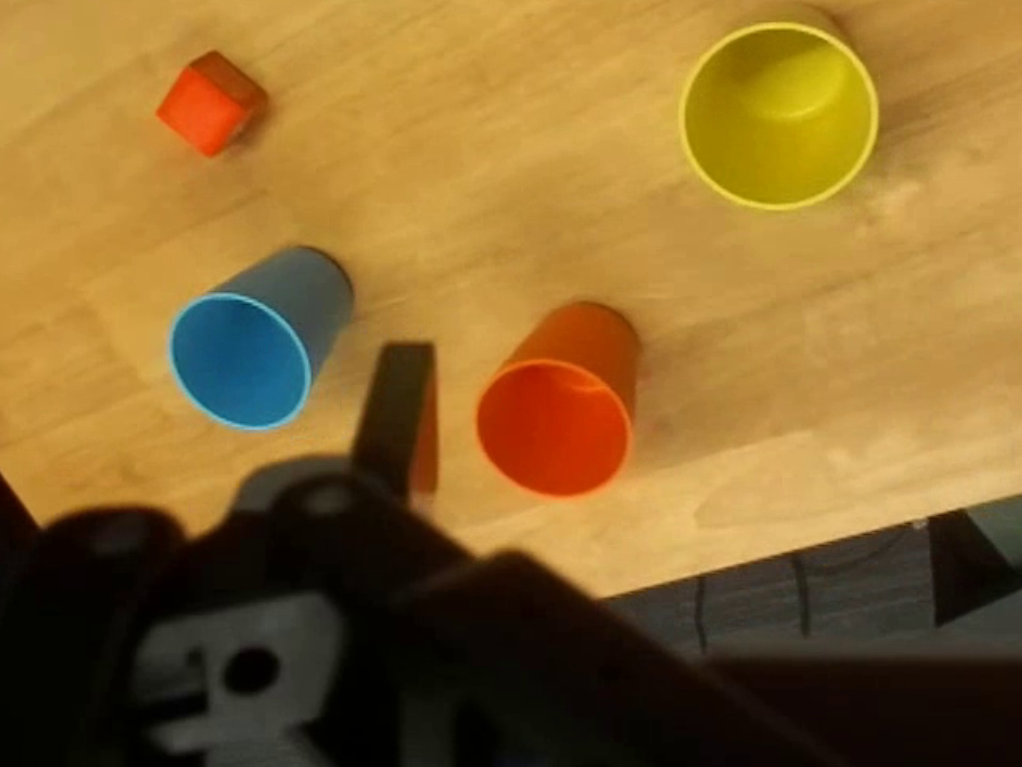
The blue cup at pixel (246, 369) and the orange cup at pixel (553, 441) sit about 17 cm from each other.
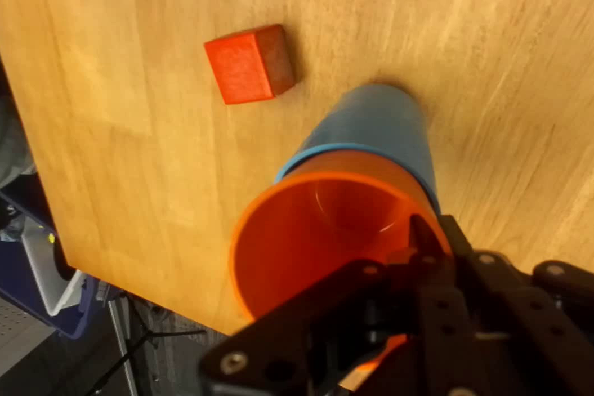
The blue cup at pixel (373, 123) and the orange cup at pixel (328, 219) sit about 6 cm from each other.
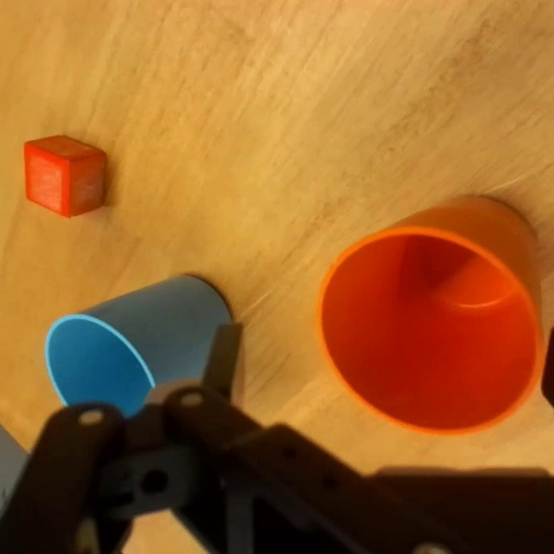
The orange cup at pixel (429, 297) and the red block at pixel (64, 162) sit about 21 cm from each other.
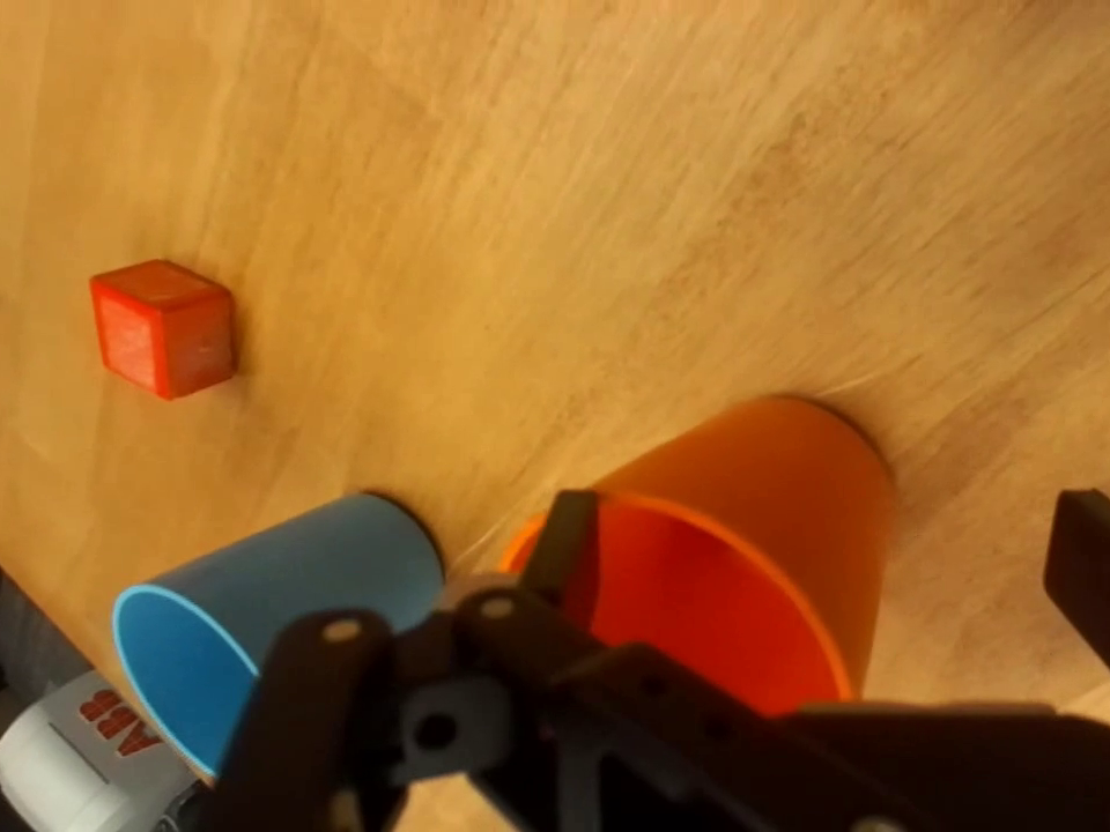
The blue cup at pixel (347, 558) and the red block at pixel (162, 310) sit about 11 cm from each other.
